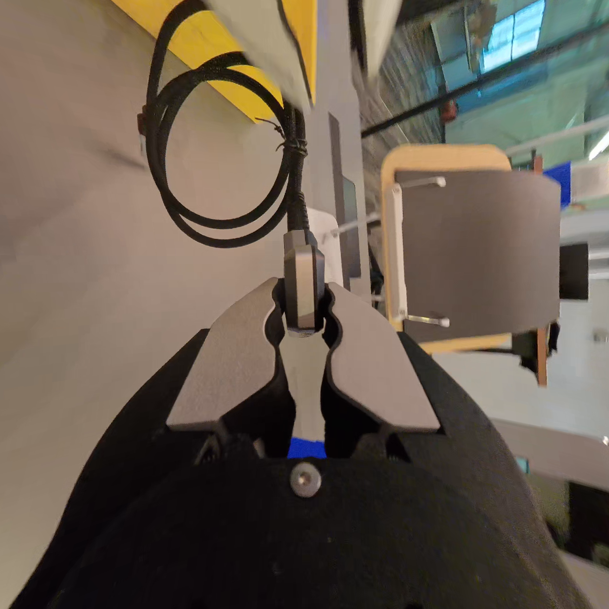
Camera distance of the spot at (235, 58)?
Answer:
Around 14.6 cm.
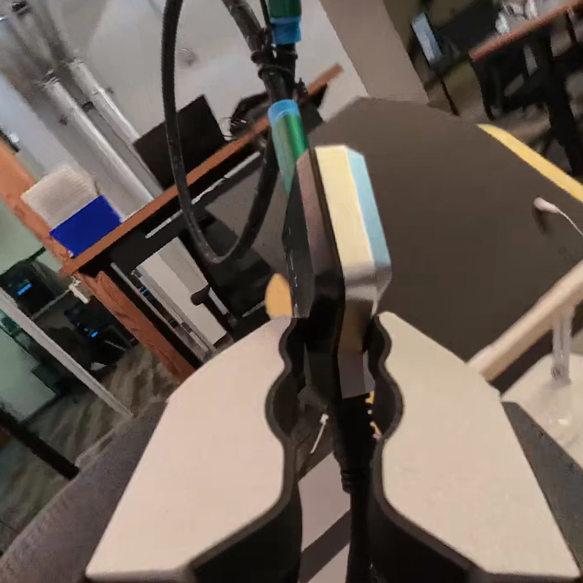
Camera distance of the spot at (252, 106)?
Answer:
Around 203.2 cm.
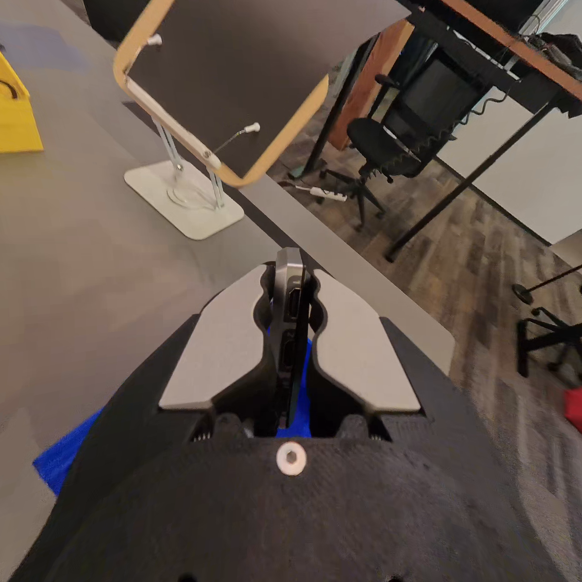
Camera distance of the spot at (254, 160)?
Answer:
Around 39.1 cm.
